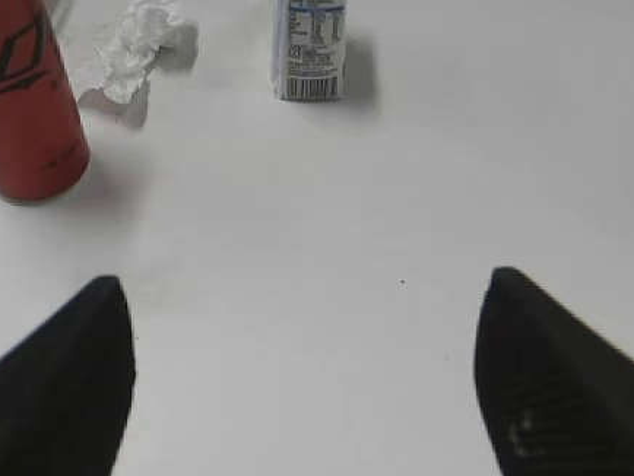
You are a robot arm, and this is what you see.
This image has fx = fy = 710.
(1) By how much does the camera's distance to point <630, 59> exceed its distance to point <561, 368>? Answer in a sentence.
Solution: Depth difference is 38.4 centimetres.
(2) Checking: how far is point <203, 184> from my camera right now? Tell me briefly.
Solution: 39.3 centimetres or so.
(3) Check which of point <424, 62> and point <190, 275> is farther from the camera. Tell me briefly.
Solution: Probably point <424, 62>.
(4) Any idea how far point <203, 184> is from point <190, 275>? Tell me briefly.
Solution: approx 5.8 centimetres
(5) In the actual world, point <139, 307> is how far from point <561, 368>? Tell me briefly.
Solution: 28.4 centimetres or so.
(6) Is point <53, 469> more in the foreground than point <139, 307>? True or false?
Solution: true
